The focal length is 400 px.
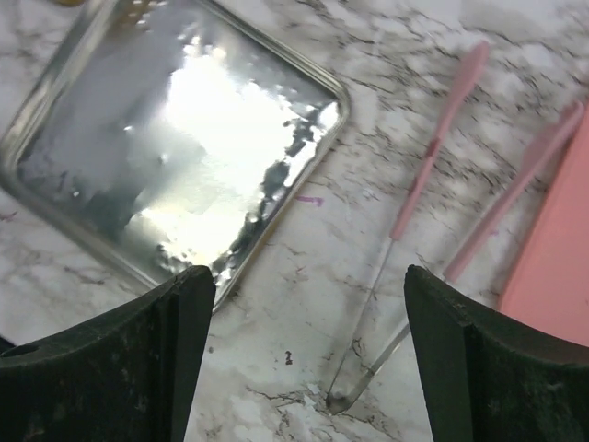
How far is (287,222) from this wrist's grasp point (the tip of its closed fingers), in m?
0.120

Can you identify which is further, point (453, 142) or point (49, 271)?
point (49, 271)

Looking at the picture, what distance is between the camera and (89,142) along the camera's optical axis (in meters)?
0.282

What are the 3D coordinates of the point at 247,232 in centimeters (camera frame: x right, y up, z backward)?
(-3.1, -0.8, -26.8)

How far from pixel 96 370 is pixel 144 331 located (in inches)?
0.77

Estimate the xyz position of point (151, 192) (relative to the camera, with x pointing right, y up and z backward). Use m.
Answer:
(-0.096, 0.019, -0.276)

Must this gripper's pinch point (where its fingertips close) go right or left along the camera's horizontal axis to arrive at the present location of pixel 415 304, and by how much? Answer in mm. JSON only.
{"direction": "right", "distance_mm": 34}

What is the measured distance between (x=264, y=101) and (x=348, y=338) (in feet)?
0.545

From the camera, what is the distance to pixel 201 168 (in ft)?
0.891

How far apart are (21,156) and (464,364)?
1.032ft

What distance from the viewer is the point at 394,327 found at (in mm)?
259

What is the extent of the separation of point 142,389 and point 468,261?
0.218m

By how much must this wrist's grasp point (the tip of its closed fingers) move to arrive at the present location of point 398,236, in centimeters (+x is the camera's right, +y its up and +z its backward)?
(6.3, 1.0, -10.8)

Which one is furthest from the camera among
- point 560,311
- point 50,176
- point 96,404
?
point 50,176

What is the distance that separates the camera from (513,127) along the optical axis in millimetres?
248

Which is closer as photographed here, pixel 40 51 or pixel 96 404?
pixel 96 404

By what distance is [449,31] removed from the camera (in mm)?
252

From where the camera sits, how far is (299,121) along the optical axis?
264mm

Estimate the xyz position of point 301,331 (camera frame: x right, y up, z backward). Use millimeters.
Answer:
(5, -73, -267)

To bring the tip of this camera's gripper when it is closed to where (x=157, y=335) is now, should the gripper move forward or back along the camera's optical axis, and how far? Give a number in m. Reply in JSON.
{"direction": "back", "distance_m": 0.046}

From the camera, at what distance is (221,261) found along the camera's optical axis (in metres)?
0.271

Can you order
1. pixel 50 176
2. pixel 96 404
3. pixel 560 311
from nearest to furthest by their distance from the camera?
1. pixel 96 404
2. pixel 560 311
3. pixel 50 176

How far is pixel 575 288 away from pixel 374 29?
0.694 ft

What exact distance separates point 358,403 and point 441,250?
4.55 inches

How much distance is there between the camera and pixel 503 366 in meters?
0.065

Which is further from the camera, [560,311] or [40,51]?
[40,51]

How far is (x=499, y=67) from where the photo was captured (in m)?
0.249
